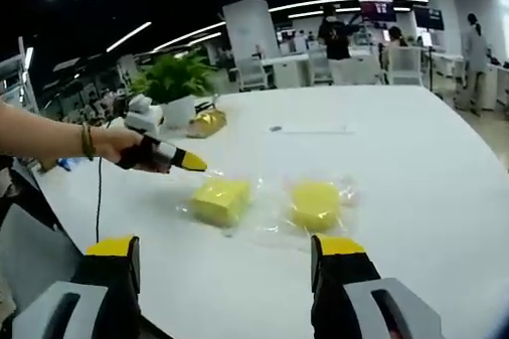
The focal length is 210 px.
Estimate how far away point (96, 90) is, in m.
4.739
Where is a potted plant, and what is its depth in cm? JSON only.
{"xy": [173, 78], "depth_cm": 81.3}
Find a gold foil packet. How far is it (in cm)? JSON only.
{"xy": [206, 121], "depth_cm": 74.2}
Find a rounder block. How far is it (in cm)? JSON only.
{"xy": [315, 204], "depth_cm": 27.7}
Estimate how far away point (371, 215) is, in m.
0.260
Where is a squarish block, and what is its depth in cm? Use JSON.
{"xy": [221, 199], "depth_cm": 34.4}
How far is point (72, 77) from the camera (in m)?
4.347
